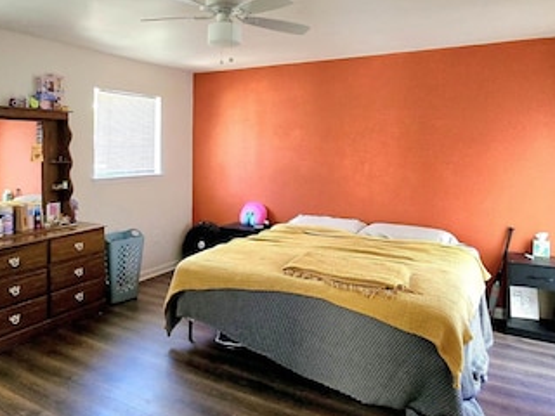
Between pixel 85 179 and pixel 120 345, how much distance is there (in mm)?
1704

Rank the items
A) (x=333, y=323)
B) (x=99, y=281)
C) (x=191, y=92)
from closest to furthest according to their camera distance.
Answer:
(x=333, y=323) < (x=99, y=281) < (x=191, y=92)

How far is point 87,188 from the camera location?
4159mm

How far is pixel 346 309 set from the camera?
2.66 metres

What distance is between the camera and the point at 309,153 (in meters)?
4.85

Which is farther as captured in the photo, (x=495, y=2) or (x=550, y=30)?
(x=550, y=30)

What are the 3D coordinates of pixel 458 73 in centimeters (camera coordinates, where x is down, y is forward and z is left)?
(-123, 406, -161)

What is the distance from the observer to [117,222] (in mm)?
4545

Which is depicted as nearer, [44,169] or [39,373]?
[39,373]

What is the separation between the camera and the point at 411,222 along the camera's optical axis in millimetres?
4424

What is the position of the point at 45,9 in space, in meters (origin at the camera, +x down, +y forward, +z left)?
(-1.36, 2.76, 1.59)

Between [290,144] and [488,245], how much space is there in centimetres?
216

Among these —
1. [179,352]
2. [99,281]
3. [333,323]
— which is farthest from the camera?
[99,281]

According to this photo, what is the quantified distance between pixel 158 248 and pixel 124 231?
656 millimetres

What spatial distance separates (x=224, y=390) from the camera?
9.11ft

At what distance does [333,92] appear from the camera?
15.1 ft

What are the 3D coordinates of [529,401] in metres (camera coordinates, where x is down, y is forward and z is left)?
(1.11, 2.84, -1.45)

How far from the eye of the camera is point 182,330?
11.8ft

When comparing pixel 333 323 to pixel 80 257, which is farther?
pixel 80 257

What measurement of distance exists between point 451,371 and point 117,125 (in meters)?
3.73

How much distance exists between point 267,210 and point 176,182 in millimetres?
1206

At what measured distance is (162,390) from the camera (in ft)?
8.96

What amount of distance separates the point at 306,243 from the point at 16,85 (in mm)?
2753
